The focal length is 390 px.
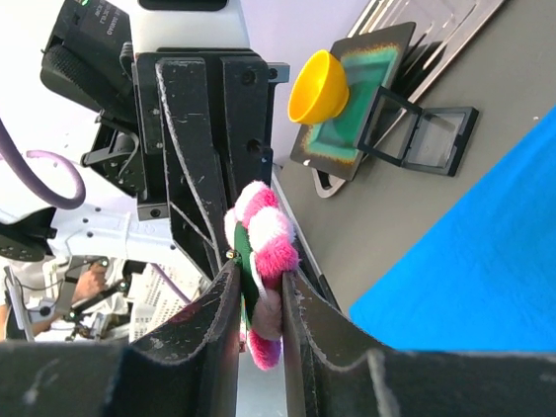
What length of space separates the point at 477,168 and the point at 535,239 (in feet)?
0.294

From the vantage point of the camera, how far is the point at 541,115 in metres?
0.318

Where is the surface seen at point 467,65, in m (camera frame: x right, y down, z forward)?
(0.198, -0.149, 0.405)

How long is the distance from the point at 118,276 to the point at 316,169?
113.7 centimetres

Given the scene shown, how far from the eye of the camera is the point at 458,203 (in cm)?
36.3

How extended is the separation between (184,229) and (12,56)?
628mm

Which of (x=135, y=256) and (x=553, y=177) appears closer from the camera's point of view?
(x=553, y=177)

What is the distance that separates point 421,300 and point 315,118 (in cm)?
31.0

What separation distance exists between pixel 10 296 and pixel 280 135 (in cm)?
60.6

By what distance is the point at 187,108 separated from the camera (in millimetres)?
174

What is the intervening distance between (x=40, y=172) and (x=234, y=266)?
0.307 metres

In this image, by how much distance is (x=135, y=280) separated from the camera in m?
1.417

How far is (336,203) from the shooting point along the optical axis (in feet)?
1.812

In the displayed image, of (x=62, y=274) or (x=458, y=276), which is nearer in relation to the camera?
(x=458, y=276)

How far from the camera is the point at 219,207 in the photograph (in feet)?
0.576

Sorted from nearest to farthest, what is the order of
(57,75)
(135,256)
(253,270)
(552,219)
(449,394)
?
(449,394) → (253,270) → (57,75) → (552,219) → (135,256)

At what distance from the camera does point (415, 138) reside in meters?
0.434

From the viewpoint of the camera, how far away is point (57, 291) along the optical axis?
0.855 m

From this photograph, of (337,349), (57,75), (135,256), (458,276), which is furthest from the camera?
(135,256)

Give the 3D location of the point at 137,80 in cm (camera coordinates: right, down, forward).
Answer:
(-6.7, -6.1, 18.4)

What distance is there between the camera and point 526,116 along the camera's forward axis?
0.329 meters

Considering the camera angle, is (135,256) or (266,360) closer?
(266,360)

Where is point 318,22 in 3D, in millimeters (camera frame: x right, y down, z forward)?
(72, -334, 697)
